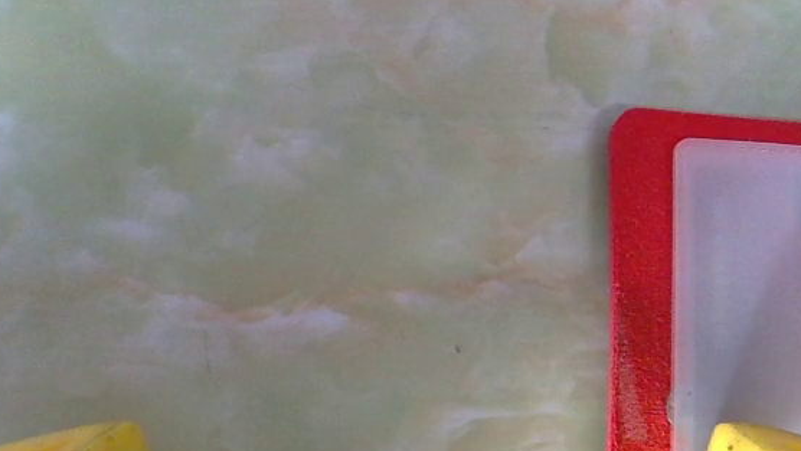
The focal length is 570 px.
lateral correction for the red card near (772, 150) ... right
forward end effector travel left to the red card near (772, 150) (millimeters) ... 38
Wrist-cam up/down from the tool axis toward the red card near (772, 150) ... up
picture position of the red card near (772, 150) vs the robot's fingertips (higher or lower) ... higher
